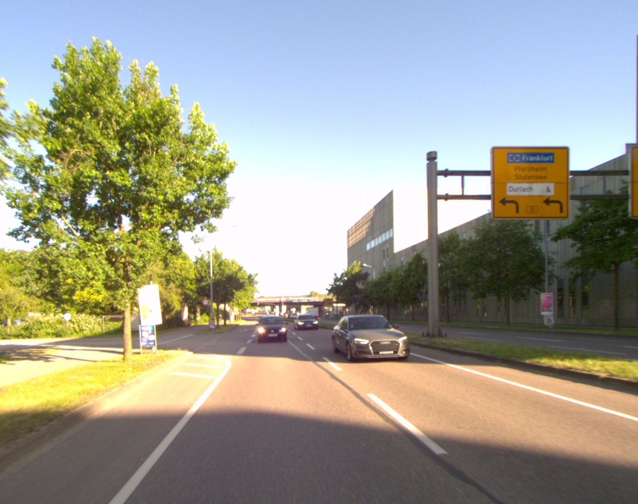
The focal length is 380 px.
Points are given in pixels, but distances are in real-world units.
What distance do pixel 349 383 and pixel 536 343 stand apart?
1356 centimetres

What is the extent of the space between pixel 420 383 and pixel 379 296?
58591 millimetres

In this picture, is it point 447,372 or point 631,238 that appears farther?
point 631,238

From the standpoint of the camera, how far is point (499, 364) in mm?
10266

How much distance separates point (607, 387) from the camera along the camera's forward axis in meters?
7.32

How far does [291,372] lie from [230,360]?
13.2 ft

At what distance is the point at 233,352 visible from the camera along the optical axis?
16.0 metres

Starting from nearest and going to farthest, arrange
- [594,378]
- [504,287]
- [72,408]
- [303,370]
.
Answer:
1. [72,408]
2. [594,378]
3. [303,370]
4. [504,287]

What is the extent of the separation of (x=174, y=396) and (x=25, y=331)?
102 feet

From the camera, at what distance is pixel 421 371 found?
10082 millimetres

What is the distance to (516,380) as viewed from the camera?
8628 millimetres

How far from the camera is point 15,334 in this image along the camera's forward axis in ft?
92.7

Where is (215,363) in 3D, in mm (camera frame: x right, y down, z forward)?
(-3643, 3848, 12389)

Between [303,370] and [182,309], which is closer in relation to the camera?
[303,370]

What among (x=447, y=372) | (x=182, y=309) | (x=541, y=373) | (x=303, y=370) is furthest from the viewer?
(x=182, y=309)

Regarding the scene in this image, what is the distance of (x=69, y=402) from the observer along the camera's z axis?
6012mm

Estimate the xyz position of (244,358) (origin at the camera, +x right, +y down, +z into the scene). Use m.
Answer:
(-2.88, 4.02, 13.76)

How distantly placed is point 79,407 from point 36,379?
4.92 meters

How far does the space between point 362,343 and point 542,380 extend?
4867 mm

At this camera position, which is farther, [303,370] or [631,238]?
[631,238]

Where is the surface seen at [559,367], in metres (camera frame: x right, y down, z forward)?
(5.35, 2.66, 9.05)

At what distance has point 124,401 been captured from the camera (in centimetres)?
669

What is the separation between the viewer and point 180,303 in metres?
48.5
